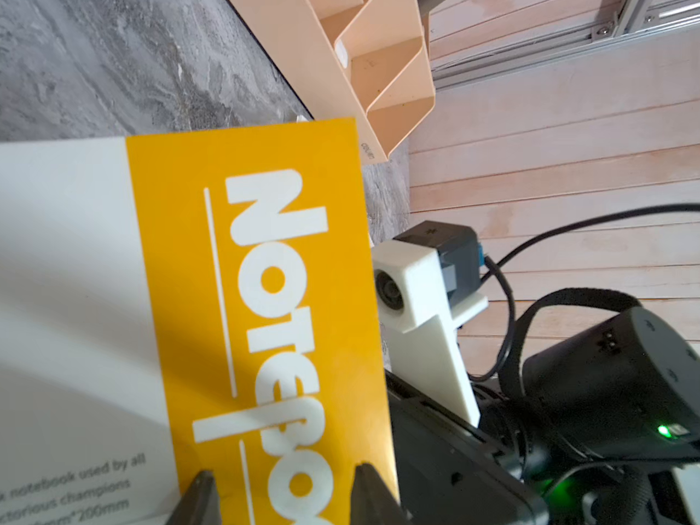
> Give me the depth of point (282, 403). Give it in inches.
The range from the camera to point (282, 403) is 3.7 inches.
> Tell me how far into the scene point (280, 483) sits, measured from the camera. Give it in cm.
The depth of point (280, 483) is 9.3 centimeters.
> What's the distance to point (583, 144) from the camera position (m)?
The z-distance from the camera to point (583, 144) is 0.768 meters.
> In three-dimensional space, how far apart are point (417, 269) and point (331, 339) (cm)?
From point (417, 269) to point (331, 339) it is 6.4 centimeters.
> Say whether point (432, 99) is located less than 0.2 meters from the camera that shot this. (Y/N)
N
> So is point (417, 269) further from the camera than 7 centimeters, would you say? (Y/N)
Y
